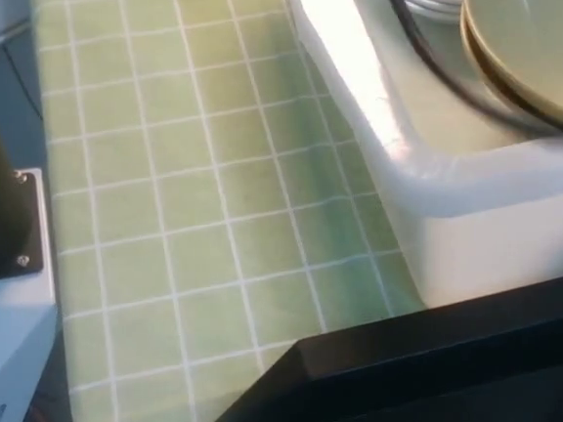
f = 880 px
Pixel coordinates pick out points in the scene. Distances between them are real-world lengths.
How far is it from the spot at (61, 123) over to the spot at (409, 73)? No need to be exact. Use a full sentence. -> The Euclidean distance from the spot at (61, 123) to the spot at (409, 73) measures 0.25 m.
Q: distance between the spot at (317, 297) and the spot at (358, 200)? No need to be exact. Use a full sentence. -> The real-world distance between the spot at (317, 297) and the spot at (358, 200) is approximately 0.08 m.
How far does the spot at (375, 399) lie from the point of view of this shot? No need to be exact. Use a full sentence. -> Looking through the camera, the spot at (375, 399) is about 0.46 m away.
How far is the spot at (213, 95) away from the spot at (375, 399)? No need to be exact. Use a full sentence. -> The segment joining the spot at (213, 95) and the spot at (375, 399) has a length of 0.28 m.
